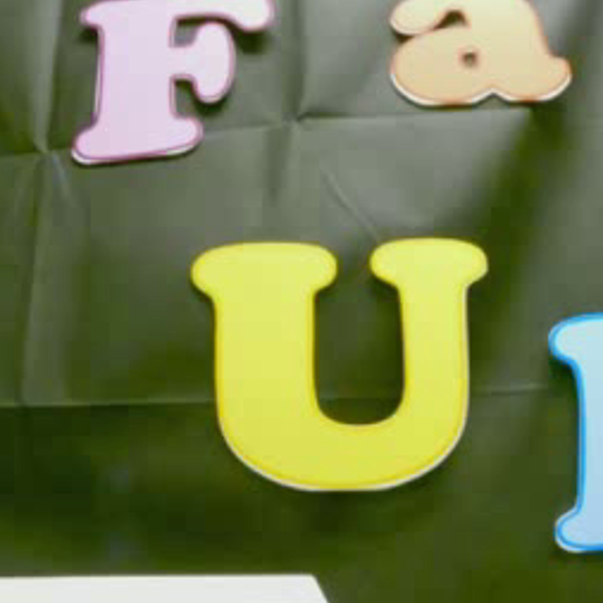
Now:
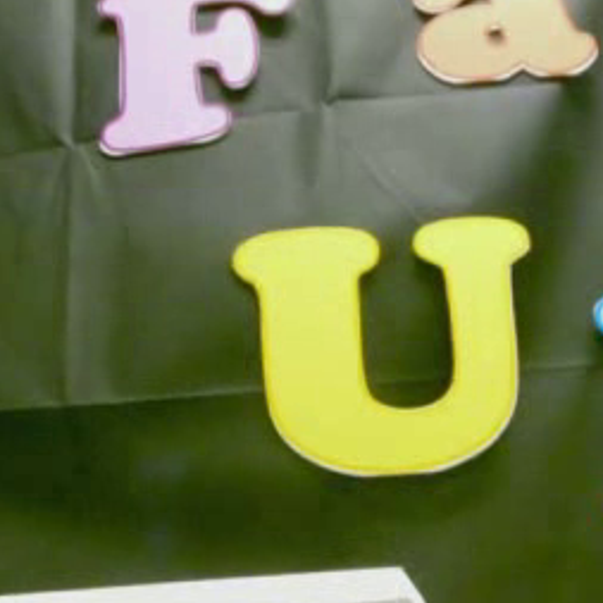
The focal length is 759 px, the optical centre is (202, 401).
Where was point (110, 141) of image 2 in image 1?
[82, 149]
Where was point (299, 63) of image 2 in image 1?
[272, 79]
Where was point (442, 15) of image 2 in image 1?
[418, 37]
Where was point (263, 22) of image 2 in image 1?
[241, 38]
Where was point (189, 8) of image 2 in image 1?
[169, 21]
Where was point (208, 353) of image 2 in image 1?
[163, 361]
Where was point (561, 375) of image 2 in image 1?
[512, 398]
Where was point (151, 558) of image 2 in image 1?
[95, 560]
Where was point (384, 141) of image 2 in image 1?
[350, 160]
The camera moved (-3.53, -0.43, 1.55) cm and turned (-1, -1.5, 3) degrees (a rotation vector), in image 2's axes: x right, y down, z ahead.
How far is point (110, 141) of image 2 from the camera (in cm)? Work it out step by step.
In image 1: (82, 149)
Lens distortion: too large to triangulate
Estimated depth ≈ 102.2 cm
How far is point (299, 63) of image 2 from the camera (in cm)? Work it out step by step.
In image 1: (272, 79)
Lens distortion: too large to triangulate
Estimated depth ≈ 97.5 cm
